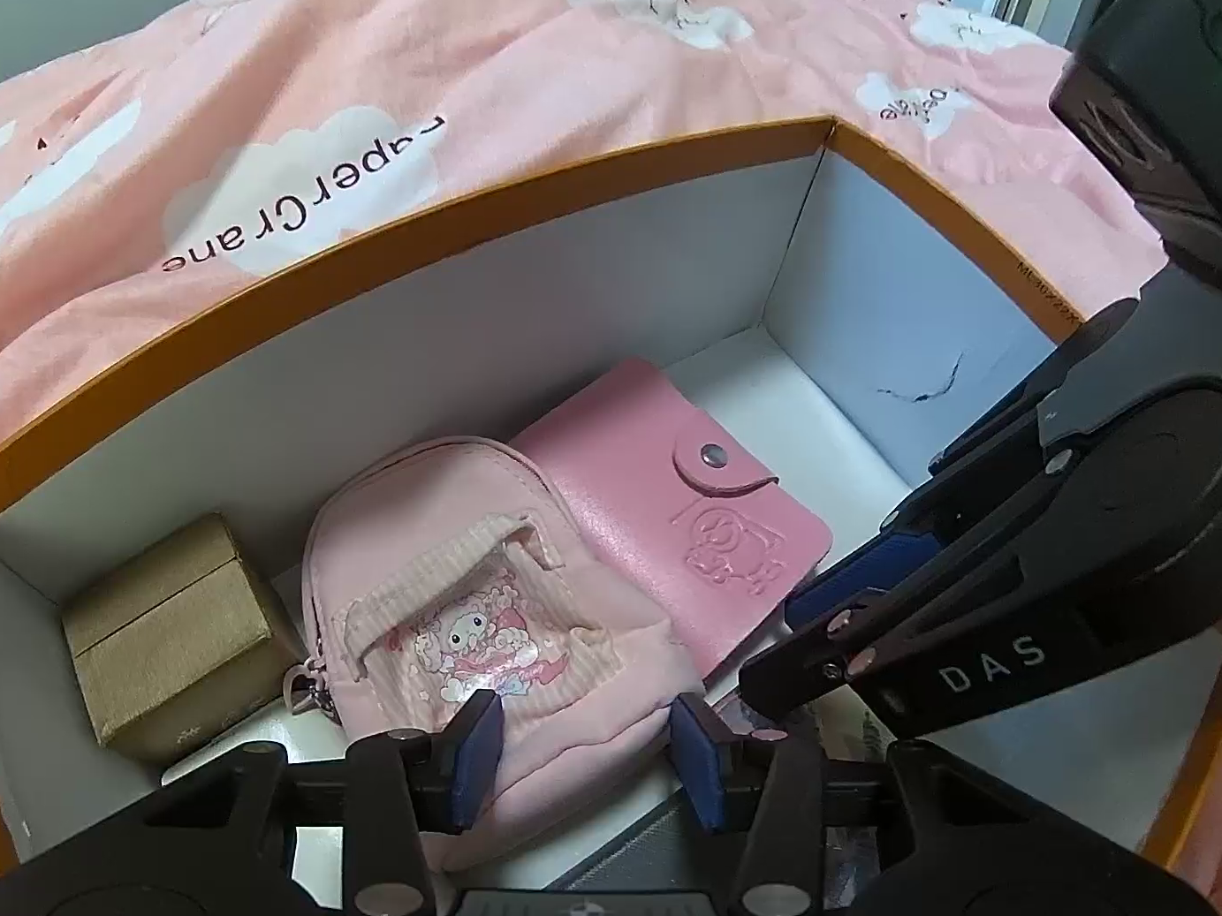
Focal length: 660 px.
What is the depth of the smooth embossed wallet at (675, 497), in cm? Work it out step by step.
Physical span ≈ 9.8 cm
Edges: (582, 390), (773, 610)
Span in pixels = √((773 - 582)² + (610 - 390)²) = 291 px
Depth = focal length · physical span / span in pixels = 660 · 9.8 / 291 = 22.2 cm
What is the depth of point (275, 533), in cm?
18.3
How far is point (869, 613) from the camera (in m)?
0.125
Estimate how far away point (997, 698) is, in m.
0.088
